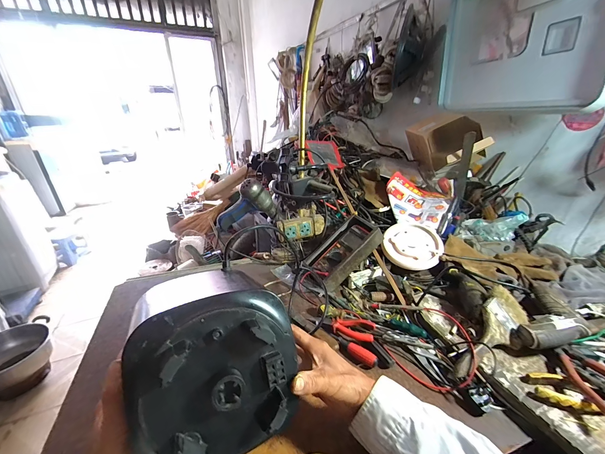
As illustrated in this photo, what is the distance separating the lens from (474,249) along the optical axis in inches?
29.51

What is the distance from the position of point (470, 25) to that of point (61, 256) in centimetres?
299.2

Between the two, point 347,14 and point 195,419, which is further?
point 347,14

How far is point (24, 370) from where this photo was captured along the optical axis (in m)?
1.233

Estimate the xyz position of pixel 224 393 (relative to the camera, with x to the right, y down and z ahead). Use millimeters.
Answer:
(-76, 163, 256)

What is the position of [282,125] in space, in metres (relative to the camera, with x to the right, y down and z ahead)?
(-0.194, -0.963, 2.497)

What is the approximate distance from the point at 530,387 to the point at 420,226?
0.429 meters

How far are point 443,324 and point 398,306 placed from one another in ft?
0.307

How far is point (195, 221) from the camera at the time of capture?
2.254 metres

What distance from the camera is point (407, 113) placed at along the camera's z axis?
4.181 feet

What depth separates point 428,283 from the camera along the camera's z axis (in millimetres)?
689

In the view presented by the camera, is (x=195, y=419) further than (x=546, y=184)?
No

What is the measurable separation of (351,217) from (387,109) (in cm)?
96.4

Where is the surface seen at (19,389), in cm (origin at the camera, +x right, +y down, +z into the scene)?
(-130.2, 74.7, 120.7)

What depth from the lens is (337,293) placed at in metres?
0.673

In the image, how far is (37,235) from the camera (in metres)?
1.899

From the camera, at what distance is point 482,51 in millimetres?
885

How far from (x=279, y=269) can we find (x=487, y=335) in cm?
47.9

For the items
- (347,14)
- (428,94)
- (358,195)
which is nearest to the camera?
(358,195)

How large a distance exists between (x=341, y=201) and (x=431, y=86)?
691 millimetres

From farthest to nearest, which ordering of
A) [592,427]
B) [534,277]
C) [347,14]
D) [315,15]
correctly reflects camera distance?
[347,14] → [534,277] → [315,15] → [592,427]

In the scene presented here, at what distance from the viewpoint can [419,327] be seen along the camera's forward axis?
1.759 feet

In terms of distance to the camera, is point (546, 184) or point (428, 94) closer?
point (546, 184)
